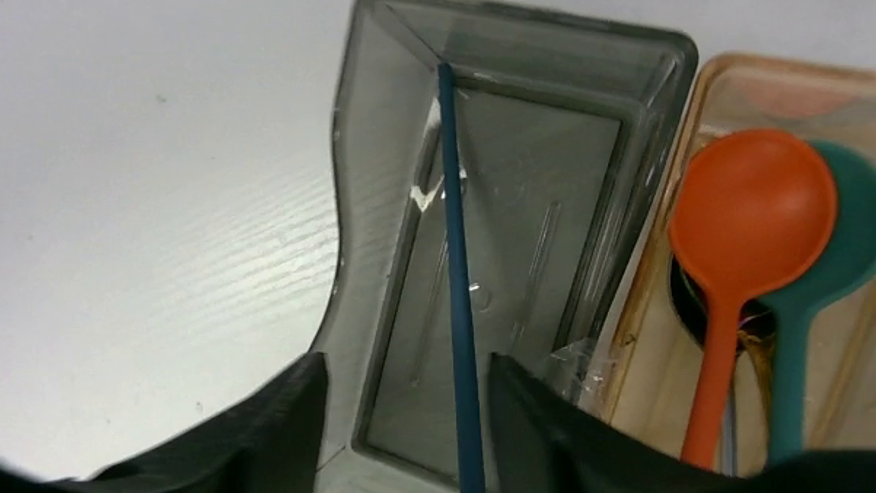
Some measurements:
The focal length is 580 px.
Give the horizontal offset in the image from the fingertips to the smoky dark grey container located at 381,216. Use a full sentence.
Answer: The arm's lateral step to align the jaws with the smoky dark grey container located at 381,216 is 0.3in left.
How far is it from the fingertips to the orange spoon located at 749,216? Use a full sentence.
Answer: The orange spoon located at 749,216 lies roughly 3.9in from the fingertips.
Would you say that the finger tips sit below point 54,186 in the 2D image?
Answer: Yes.
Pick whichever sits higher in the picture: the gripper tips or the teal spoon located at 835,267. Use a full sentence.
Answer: In the picture, the teal spoon located at 835,267 appears higher than the gripper tips.
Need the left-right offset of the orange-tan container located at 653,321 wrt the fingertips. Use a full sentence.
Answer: The sideways correction needed to align the end effector with the orange-tan container located at 653,321 is 3.2in right.
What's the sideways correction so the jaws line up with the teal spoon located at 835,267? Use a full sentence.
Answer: Centering the tool tip on the teal spoon located at 835,267 calls for a sideways translation of 4.4in right.
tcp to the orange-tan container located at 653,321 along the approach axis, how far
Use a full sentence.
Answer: In the pointing direction, the distance still to close between the jaws and the orange-tan container located at 653,321 is 1.3in.
